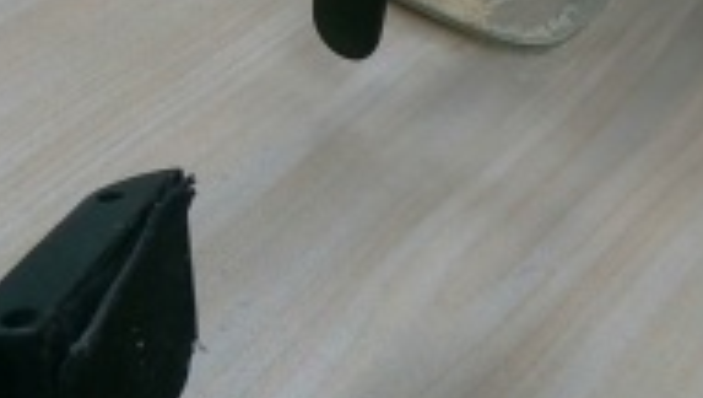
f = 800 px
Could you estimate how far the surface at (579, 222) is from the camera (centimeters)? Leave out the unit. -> 16.5
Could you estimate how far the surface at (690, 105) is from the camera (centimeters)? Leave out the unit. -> 18.3
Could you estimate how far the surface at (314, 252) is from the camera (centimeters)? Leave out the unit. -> 16.0
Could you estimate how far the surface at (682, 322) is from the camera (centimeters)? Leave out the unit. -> 15.2
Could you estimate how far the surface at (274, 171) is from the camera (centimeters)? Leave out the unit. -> 17.1
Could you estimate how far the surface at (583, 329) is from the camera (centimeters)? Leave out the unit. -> 15.1
